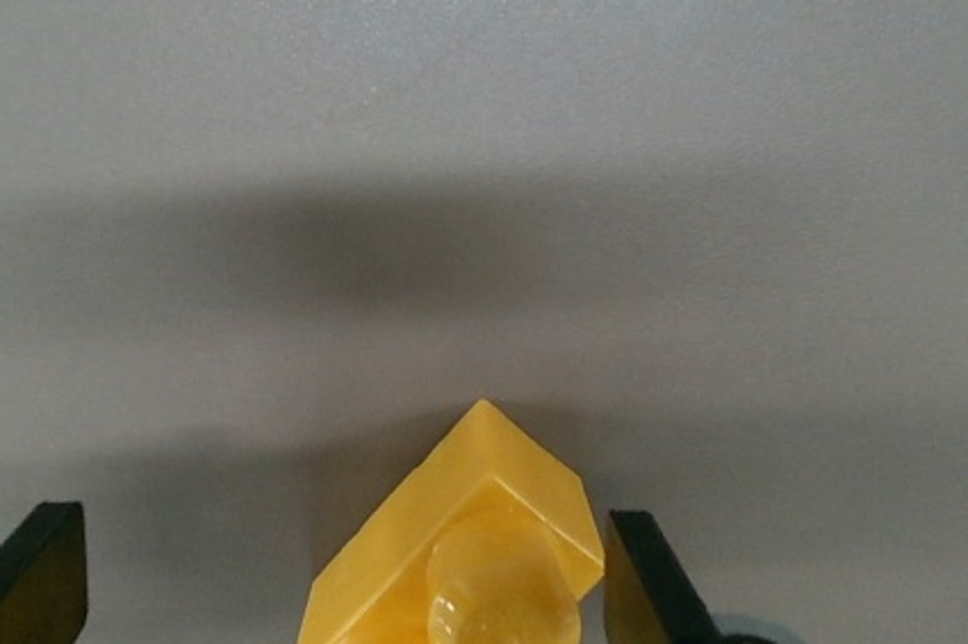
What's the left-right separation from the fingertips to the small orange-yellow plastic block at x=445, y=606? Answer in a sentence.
The side offset from the fingertips to the small orange-yellow plastic block at x=445, y=606 works out to 1.7 cm right.
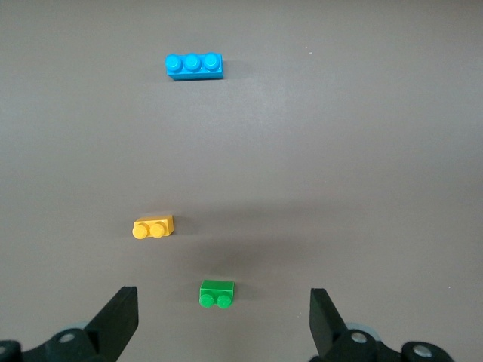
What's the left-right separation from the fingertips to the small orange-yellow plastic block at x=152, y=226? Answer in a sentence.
The side offset from the fingertips to the small orange-yellow plastic block at x=152, y=226 works out to 15.1 cm left.
